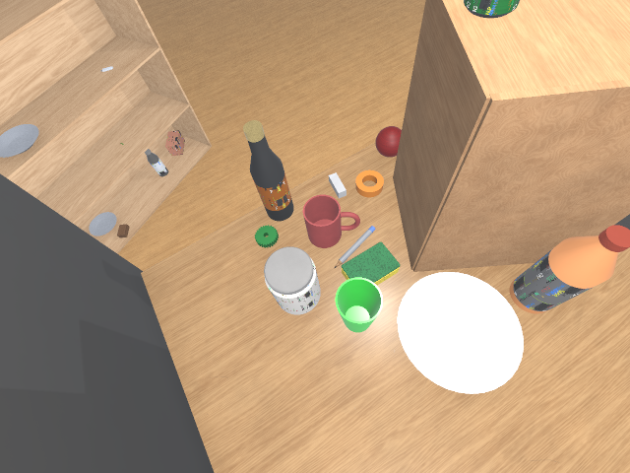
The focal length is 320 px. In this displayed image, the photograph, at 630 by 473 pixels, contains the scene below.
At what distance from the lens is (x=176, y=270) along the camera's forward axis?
651mm

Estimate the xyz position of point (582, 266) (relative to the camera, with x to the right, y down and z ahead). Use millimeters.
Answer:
(343, 39, 412)

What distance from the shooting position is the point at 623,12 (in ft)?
1.026

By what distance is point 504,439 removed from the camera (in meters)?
0.467

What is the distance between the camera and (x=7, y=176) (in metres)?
1.047

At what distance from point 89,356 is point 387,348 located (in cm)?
42.2

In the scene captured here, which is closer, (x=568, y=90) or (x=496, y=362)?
(x=568, y=90)

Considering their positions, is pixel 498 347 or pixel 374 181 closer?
pixel 498 347

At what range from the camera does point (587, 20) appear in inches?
12.29

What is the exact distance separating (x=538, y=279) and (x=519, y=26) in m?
0.345

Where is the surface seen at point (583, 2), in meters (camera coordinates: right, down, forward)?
(0.273, -0.238, 0.326)

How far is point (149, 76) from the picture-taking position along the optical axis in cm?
154.6

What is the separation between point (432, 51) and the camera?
0.396 m

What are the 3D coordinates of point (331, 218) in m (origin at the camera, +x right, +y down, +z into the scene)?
(0.034, -0.038, 0.662)

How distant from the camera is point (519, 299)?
0.542 metres

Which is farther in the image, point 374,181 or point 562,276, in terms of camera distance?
point 374,181

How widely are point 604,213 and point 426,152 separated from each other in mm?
258

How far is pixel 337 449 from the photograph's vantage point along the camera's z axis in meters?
0.480

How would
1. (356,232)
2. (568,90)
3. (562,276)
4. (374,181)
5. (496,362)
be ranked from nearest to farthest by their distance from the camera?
(568,90) < (562,276) < (496,362) < (356,232) < (374,181)

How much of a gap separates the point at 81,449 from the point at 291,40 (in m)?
2.524

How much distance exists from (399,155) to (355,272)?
0.248 m

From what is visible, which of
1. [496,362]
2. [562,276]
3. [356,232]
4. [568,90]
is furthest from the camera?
[356,232]

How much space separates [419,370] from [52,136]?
136.8 cm
